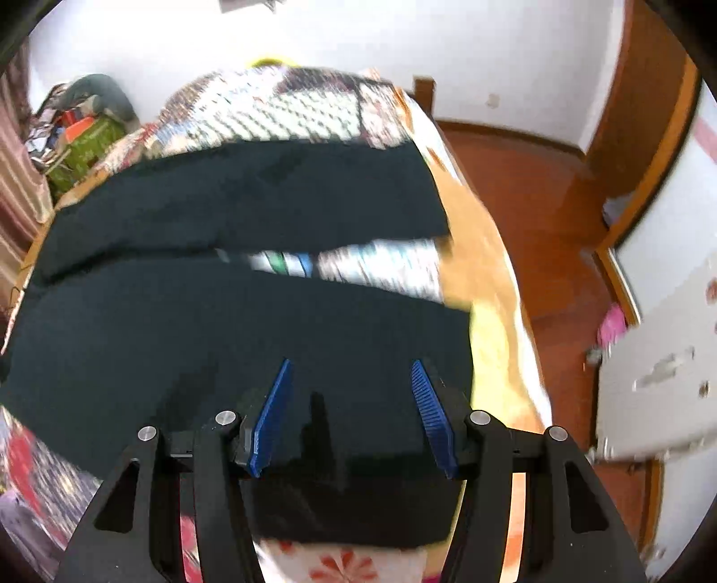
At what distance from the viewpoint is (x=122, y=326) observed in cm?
16.7

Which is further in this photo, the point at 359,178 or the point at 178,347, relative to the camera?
the point at 359,178

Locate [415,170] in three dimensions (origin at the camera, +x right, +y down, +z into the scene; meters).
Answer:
(0.075, -0.148, 0.285)

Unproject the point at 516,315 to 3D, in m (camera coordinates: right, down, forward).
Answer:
(0.172, 0.015, 0.249)

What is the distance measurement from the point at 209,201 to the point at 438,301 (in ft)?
0.803

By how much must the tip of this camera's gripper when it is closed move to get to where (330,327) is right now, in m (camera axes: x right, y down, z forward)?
(-0.015, -0.018, 0.060)

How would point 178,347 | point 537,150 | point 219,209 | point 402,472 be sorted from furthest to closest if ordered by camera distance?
point 537,150, point 219,209, point 178,347, point 402,472

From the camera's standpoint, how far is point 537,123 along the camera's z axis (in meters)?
1.261

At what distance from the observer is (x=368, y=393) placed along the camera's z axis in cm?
17.0

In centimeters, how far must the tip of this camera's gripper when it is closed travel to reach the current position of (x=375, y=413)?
5.1

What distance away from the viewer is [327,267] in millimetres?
235

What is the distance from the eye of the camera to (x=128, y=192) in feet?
0.821

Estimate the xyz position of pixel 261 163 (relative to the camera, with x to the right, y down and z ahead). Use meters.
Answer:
(-0.103, -0.160, 0.283)

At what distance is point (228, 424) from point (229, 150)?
33.8 centimetres

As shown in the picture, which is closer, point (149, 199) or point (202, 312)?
point (202, 312)

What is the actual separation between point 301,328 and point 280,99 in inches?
20.28

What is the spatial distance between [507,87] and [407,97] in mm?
1284

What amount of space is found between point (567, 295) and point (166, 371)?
46.24 inches

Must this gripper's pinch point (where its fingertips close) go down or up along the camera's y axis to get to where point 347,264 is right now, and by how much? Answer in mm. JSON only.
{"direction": "up", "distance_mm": 67}

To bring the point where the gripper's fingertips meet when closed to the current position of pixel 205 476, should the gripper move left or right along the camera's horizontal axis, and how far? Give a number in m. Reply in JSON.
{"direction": "left", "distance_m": 0.036}

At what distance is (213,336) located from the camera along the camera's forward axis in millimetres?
178

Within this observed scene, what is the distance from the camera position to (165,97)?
3.371 feet

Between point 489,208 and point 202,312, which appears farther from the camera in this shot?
point 489,208

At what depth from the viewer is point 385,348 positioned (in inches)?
7.30

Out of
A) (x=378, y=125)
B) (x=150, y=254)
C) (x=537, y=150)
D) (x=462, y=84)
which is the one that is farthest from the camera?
(x=537, y=150)

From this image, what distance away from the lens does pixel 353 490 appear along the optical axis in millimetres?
139

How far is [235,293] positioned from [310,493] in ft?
0.485
